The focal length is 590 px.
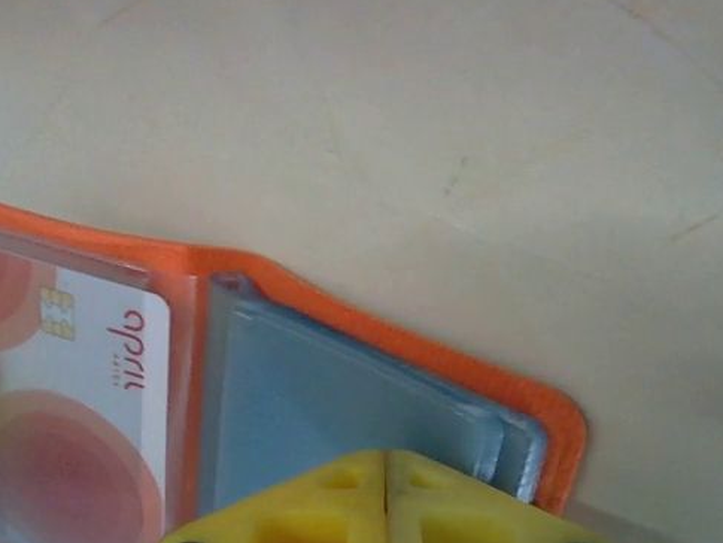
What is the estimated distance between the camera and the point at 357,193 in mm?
103

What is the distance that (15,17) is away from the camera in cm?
15.3

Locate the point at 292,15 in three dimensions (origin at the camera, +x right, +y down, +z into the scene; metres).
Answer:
(-0.012, -0.045, 0.102)

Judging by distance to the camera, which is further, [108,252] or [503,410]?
[108,252]

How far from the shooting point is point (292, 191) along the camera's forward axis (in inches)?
4.37

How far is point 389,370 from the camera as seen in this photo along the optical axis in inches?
3.75

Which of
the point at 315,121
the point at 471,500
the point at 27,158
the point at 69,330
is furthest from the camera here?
the point at 27,158

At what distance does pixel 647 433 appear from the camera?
3.24 inches

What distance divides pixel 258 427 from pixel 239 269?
31mm

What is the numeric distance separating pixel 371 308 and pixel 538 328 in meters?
0.03

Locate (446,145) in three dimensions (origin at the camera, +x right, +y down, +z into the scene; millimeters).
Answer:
(13, -20, 91)

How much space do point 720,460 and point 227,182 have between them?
0.10 metres

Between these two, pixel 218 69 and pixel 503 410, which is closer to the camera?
pixel 503 410

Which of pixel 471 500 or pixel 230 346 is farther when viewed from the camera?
pixel 230 346

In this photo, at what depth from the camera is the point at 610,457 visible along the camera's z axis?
0.09m

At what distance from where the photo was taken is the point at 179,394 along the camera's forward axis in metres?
0.12

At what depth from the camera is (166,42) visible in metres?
0.12

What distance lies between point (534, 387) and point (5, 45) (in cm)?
16.1

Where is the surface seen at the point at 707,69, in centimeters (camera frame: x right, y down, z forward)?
(4.2, -2.4, 6.9)

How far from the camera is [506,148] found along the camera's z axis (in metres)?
0.09

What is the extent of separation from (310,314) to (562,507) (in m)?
0.06

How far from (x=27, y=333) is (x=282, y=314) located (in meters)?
0.07

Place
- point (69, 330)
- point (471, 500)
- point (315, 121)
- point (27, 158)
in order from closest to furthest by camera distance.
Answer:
1. point (471, 500)
2. point (315, 121)
3. point (69, 330)
4. point (27, 158)
